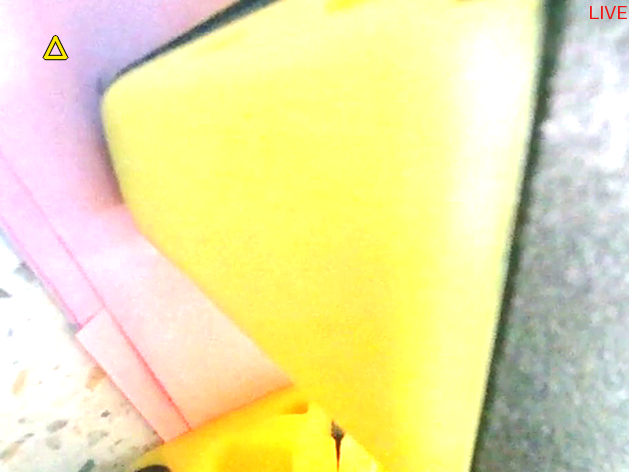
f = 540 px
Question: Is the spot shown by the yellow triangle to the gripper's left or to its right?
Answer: left

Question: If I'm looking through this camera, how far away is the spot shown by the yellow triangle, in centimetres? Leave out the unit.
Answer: 4.6

